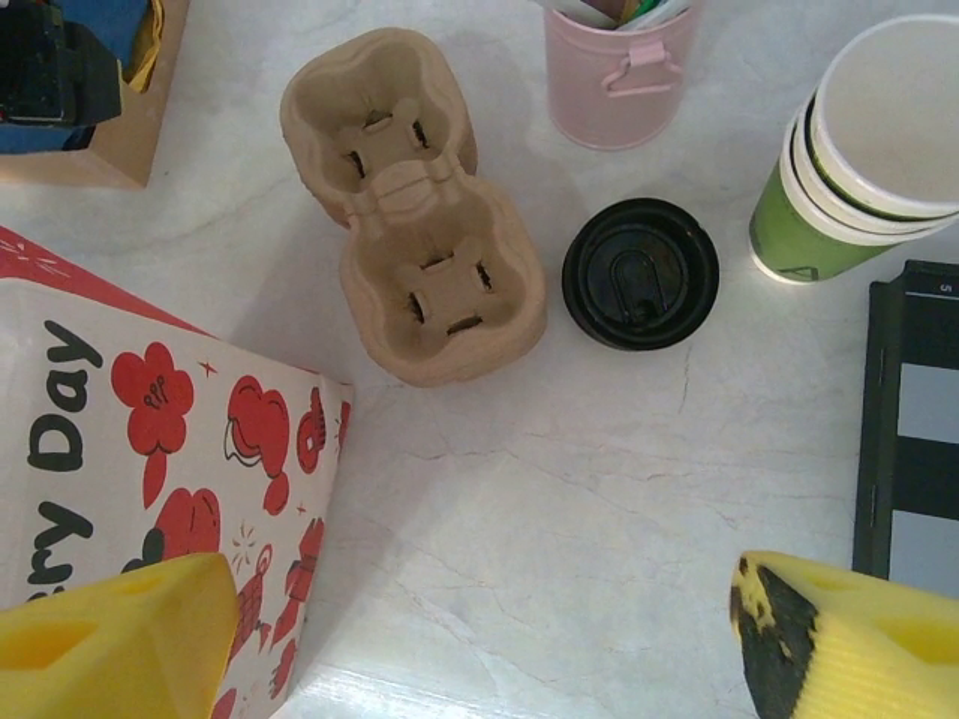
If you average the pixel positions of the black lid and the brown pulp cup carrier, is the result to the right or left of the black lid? Left.
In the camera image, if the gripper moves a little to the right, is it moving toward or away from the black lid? Toward.
